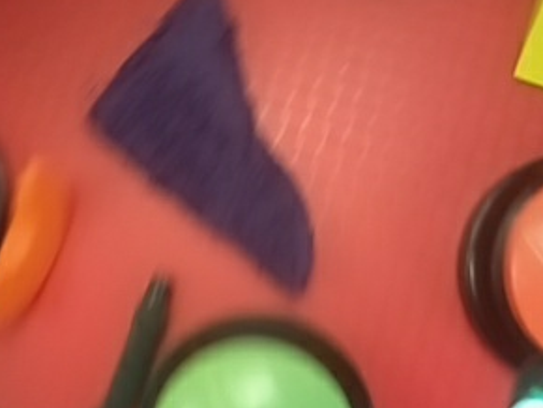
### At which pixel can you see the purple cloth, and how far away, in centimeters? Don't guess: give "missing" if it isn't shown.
(210, 128), 24.2cm

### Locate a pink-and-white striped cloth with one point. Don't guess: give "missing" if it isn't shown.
missing

